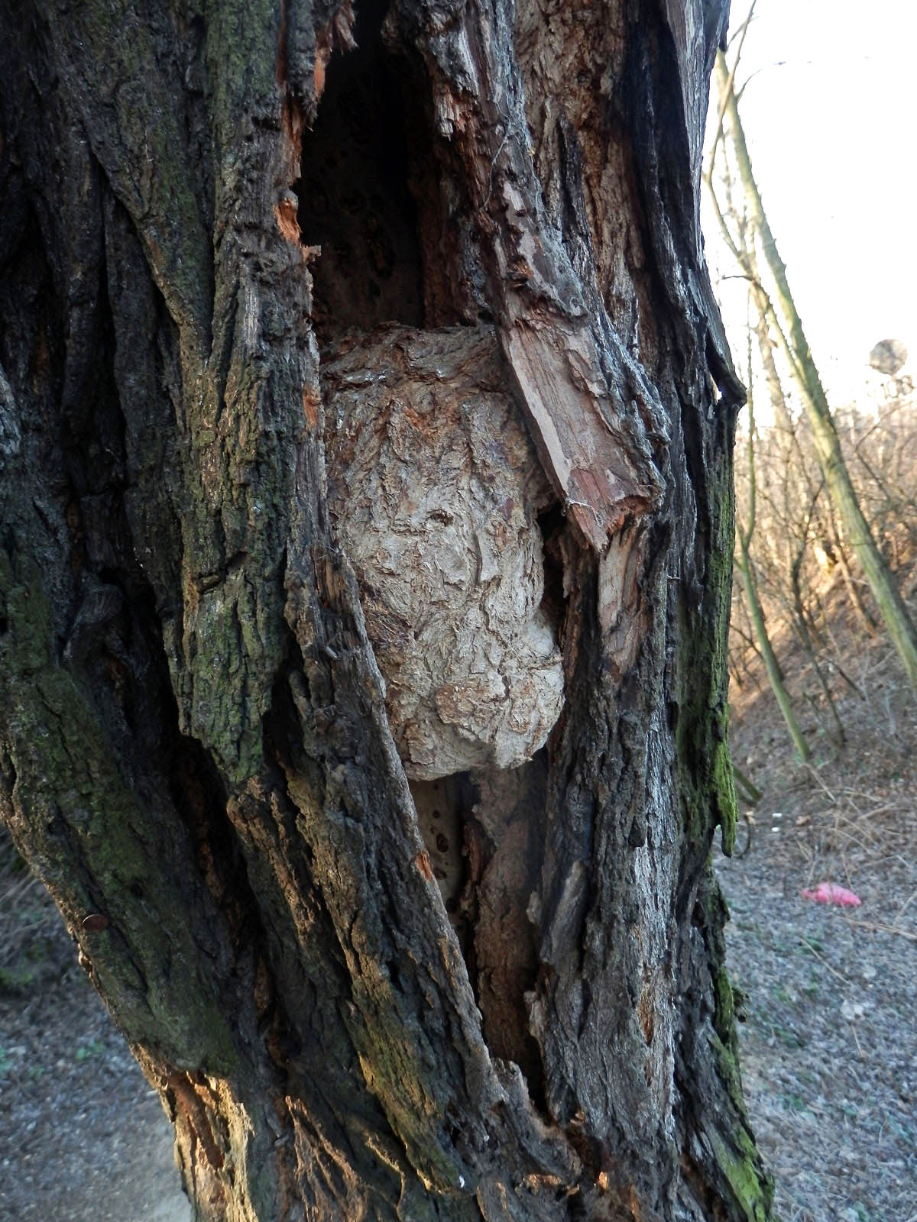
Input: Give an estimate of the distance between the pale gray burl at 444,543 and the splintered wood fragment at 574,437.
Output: 79mm
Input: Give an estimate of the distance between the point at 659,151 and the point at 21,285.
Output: 314mm
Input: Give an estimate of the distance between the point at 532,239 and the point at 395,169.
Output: 120mm
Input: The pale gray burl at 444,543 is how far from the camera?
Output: 453mm
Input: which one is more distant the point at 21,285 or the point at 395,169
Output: The point at 395,169
